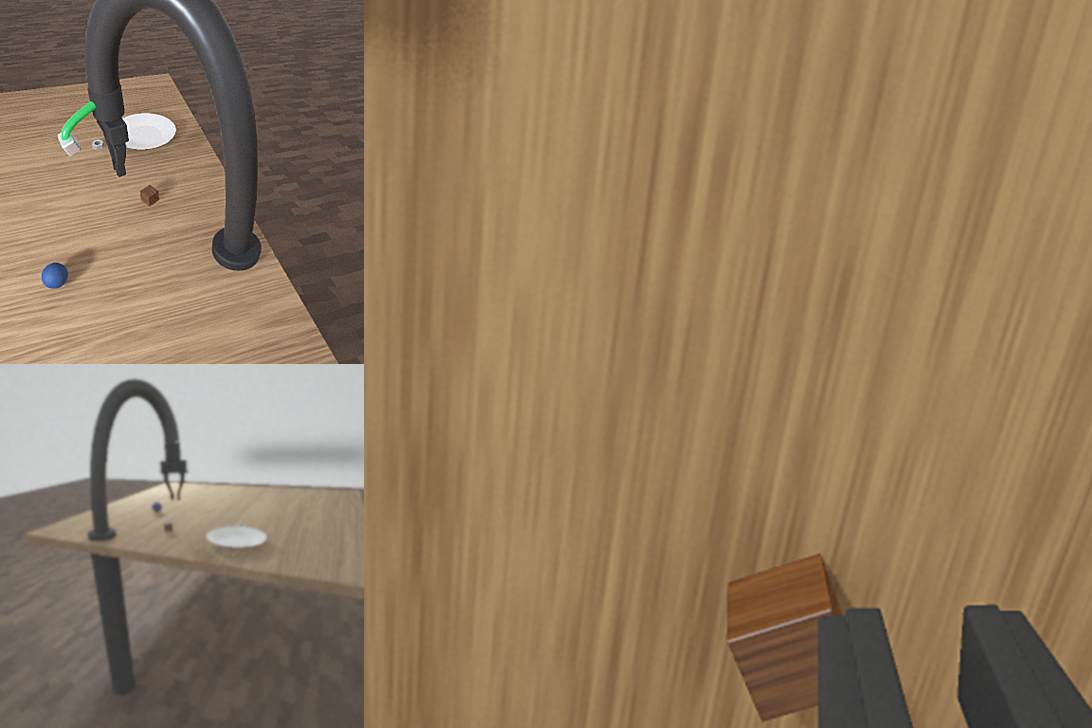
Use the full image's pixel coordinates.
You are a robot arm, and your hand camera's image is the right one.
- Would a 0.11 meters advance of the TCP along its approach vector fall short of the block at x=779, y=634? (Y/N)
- N.
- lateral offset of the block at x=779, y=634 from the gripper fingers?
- Left 0.8 inches.
